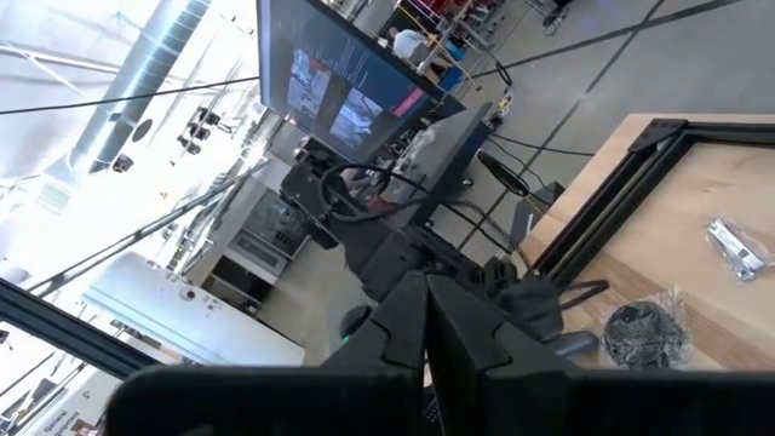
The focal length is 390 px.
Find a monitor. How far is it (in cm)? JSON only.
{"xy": [340, 86], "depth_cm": 95.7}
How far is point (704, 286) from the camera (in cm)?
40.5
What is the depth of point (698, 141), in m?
0.526
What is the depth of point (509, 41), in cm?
472.5
